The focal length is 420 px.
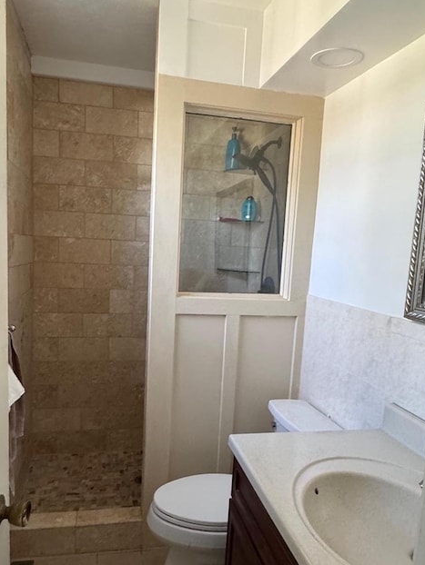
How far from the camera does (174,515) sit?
158 cm

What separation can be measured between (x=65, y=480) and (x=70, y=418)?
0.45m

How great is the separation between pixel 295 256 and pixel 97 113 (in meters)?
1.62

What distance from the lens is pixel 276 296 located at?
2.19 metres

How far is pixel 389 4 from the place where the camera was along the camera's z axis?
1259 mm

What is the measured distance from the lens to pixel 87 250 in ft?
9.28

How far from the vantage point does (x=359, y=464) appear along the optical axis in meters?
1.19

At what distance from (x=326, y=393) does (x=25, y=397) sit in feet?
6.10

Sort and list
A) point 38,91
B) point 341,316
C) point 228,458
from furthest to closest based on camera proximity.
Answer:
point 38,91 → point 228,458 → point 341,316

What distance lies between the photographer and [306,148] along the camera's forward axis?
2.08 metres

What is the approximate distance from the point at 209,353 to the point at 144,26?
165 centimetres

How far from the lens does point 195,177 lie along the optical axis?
7.13 feet

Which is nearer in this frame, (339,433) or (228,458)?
(339,433)

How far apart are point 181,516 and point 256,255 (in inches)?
51.2

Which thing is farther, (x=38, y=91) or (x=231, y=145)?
(x=38, y=91)

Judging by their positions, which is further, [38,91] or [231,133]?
[38,91]

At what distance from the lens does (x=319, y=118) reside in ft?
6.82

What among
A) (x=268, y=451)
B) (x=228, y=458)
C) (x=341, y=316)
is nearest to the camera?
(x=268, y=451)

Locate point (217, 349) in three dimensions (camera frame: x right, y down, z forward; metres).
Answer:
(0.03, 0.34, 2.10)

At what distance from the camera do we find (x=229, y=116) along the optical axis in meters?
2.11

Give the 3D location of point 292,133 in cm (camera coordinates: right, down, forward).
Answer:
(39, -73, 216)

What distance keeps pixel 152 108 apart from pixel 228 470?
7.52ft

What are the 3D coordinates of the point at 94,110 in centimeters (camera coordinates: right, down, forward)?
(-75, -109, 277)
